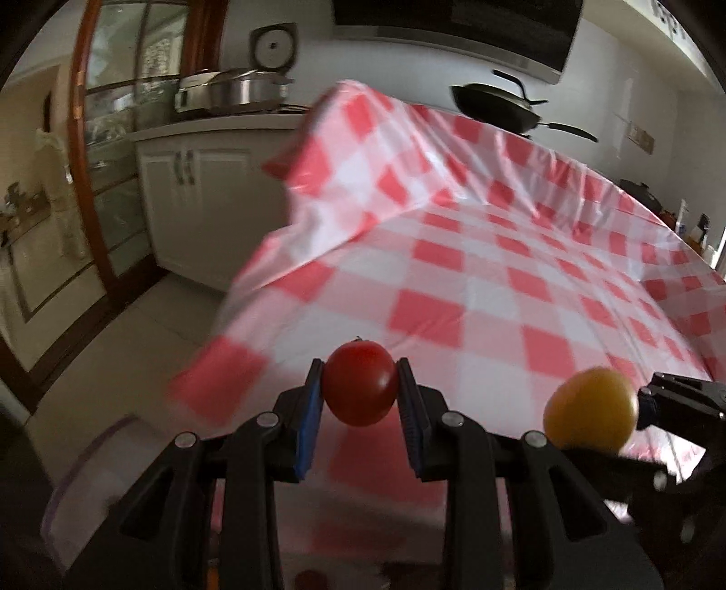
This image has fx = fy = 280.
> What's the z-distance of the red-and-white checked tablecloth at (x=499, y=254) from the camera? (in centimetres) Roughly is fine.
33
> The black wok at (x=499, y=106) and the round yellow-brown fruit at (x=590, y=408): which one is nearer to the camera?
round yellow-brown fruit
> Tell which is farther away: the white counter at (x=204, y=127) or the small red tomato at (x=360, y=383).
white counter
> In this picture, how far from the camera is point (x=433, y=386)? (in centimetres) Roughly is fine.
16
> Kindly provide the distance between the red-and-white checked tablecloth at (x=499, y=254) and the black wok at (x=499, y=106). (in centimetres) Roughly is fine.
58
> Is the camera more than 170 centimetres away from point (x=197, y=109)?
no
